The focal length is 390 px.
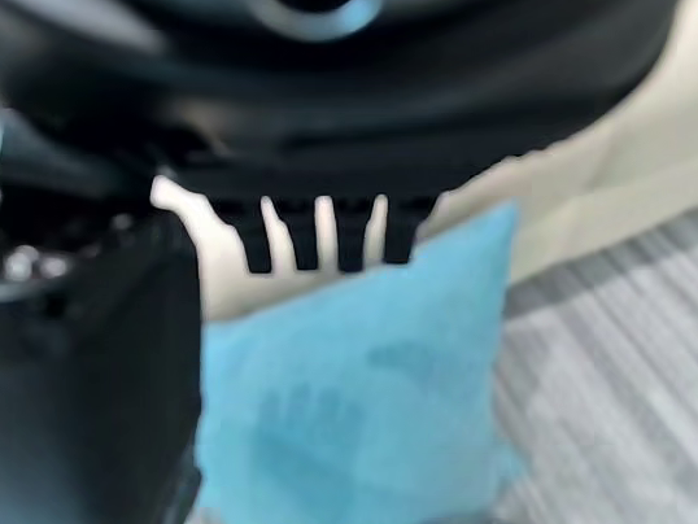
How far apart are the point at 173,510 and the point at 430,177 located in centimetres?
9.0

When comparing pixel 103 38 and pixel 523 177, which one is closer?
pixel 103 38

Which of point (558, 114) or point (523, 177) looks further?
point (523, 177)

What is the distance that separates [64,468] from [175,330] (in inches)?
1.09

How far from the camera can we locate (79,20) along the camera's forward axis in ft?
0.143

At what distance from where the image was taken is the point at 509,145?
62 millimetres

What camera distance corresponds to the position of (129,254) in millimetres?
61

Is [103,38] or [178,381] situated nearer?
[103,38]

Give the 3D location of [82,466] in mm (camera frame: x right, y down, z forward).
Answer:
(-45, 34, 65)

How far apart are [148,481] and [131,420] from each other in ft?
0.055

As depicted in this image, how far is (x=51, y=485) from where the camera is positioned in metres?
0.064

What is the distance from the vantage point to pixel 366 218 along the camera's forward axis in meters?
0.105

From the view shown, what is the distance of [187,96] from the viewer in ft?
0.167

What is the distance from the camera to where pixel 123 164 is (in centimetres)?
6.0

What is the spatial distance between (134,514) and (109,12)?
0.085 metres

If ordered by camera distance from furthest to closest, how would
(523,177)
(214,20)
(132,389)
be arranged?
1. (523,177)
2. (132,389)
3. (214,20)

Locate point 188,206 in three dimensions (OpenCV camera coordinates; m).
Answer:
(-0.121, -0.041, 0.295)

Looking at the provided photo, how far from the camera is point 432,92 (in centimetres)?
5.1

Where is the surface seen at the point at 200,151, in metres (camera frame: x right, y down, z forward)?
(-0.023, -0.017, 0.062)

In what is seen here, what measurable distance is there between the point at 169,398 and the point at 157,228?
0.034 meters

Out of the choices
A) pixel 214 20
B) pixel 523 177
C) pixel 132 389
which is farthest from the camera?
pixel 523 177

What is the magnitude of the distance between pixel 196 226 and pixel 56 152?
0.820 ft

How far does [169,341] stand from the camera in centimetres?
7.3
